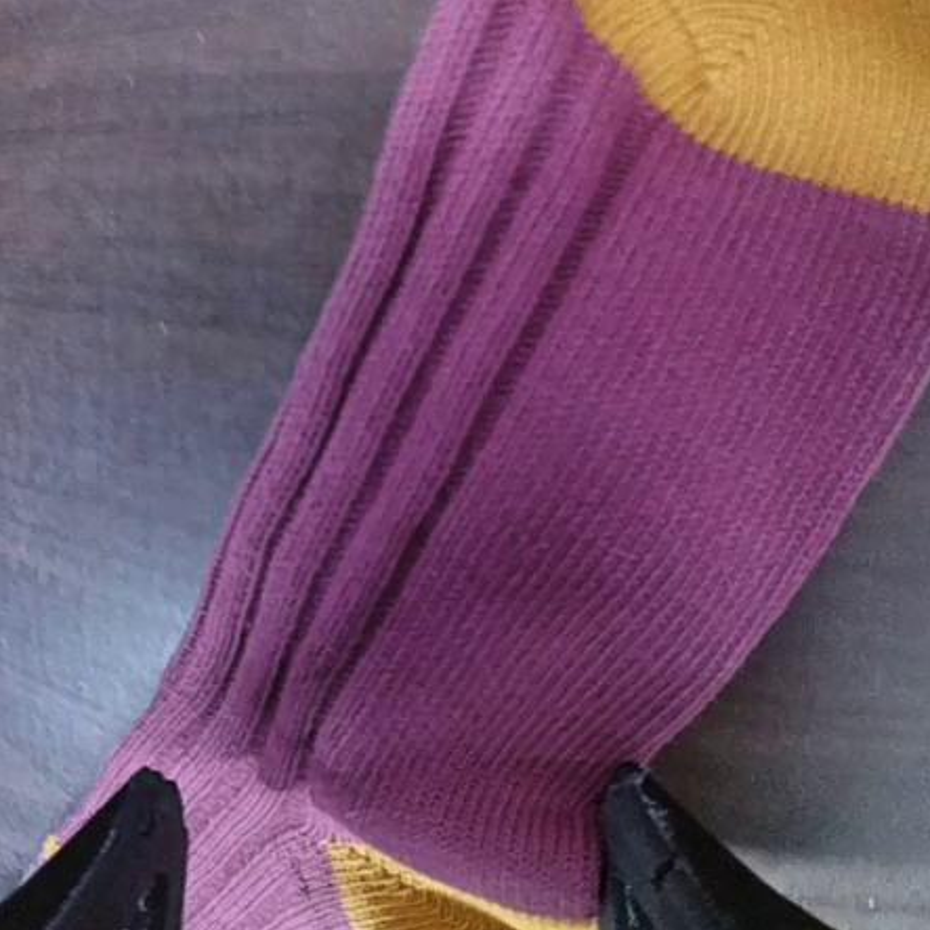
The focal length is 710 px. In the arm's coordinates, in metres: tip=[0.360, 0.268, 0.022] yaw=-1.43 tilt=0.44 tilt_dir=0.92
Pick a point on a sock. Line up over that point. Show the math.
Sock: at (698, 168)
Spot straight below the gripper: (394, 797)
Offset right in the picture ≈ 0.039 m
Offset up in the picture ≈ 0.085 m
Picture right, in the arm's axes = (cos(yaw), sin(yaw)) = (cos(-1.43), sin(-1.43)) = (0.140, -0.990)
Picture up, in the arm's axes = (-sin(yaw), cos(yaw)) = (0.990, 0.140)
Move = offset right × picture right + offset up × picture up = 0.039 × (0.140, -0.990) + 0.085 × (0.990, 0.140) = (0.090, -0.027) m
Target = tip + move = (0.360, 0.268) + (0.090, -0.027) = (0.450, 0.241) m
Distance to move = √(0.090² + (-0.027)²) = 0.094 m
Lined up to begin with (within 0.02 m)? 0.094 ≥ 0.02, so no
